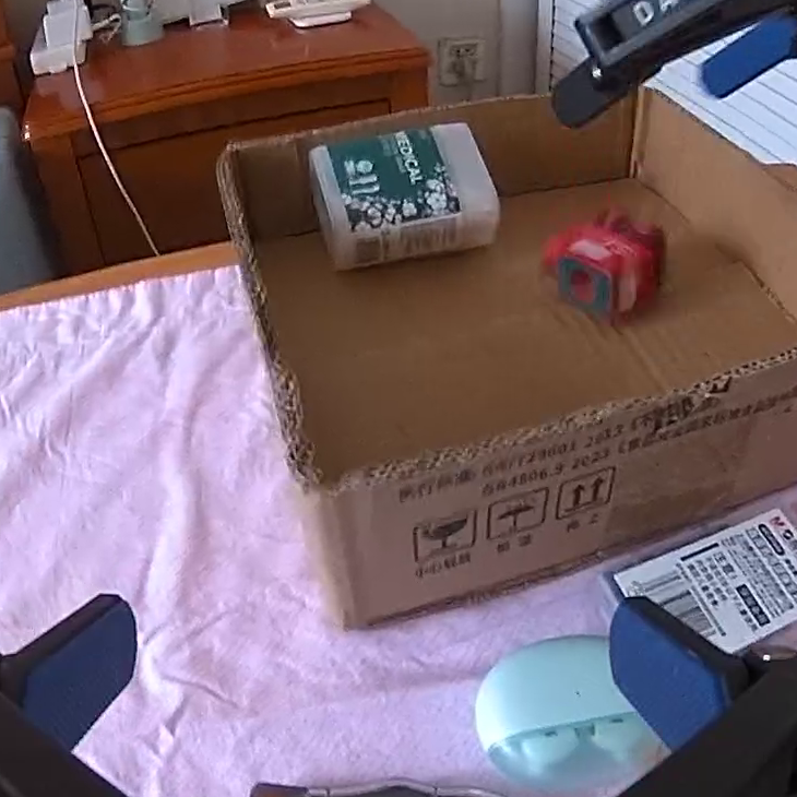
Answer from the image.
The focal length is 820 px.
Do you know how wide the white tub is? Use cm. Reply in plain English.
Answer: Side to side, the width of the white tub is about 8.8 centimetres.
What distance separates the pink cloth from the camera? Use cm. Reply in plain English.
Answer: The distance between the lens and the pink cloth is 34.5 centimetres.
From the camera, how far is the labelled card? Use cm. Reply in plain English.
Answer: From the lens, the labelled card is about 26.4 centimetres away.
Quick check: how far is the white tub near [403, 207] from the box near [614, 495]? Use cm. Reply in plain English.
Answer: In the real scene, the white tub and the box are separated by 18.4 centimetres, point to point.
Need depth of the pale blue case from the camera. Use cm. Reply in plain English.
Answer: From the viewpoint of this photo, the pale blue case is 22.1 centimetres away.
